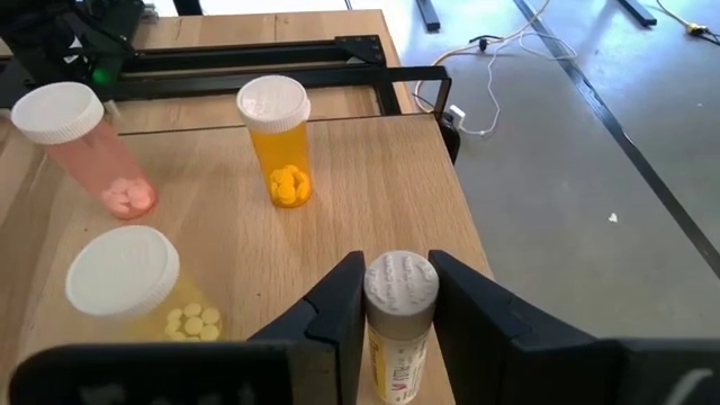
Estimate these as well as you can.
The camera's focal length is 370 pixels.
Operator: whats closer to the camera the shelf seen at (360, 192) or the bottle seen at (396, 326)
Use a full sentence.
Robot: Of the two, the shelf seen at (360, 192) and the bottle seen at (396, 326), the one nearest the camera is the bottle.
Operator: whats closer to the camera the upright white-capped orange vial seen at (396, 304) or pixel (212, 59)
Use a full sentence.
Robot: Of the two, the upright white-capped orange vial seen at (396, 304) and pixel (212, 59), the one nearest the camera is the upright white-capped orange vial seen at (396, 304).
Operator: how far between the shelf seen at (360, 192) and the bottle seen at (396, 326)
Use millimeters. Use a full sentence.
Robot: The real-world distance between the shelf seen at (360, 192) and the bottle seen at (396, 326) is approximately 111mm.
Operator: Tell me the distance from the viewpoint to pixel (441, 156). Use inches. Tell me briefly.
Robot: From the viewpoint of this photo, pixel (441, 156) is 8.1in away.
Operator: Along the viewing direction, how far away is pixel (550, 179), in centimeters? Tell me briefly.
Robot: In this image, the depth of pixel (550, 179) is roughly 150.7cm.
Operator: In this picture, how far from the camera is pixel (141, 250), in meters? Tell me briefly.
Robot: Pixel (141, 250) lies at roughly 0.100m from the camera.
